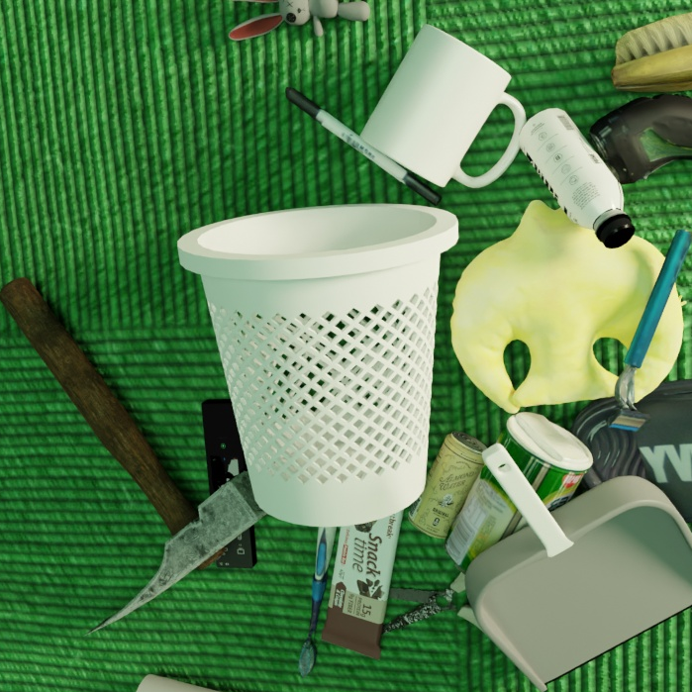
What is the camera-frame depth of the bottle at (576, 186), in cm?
63.6
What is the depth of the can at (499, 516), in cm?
68.2
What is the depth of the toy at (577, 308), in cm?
66.6
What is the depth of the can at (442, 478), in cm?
72.6
